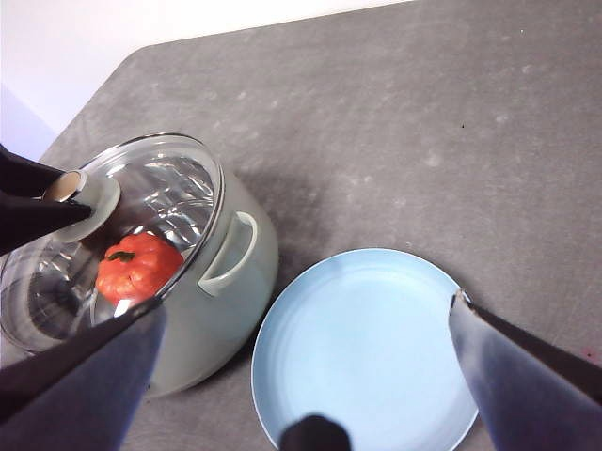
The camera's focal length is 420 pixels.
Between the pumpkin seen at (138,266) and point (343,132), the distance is 30 centimetres.
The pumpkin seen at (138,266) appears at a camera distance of 39 centimetres.
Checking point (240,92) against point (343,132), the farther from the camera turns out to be point (240,92).
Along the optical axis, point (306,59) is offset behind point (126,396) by 58 centimetres.
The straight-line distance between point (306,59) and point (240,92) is 12 centimetres.
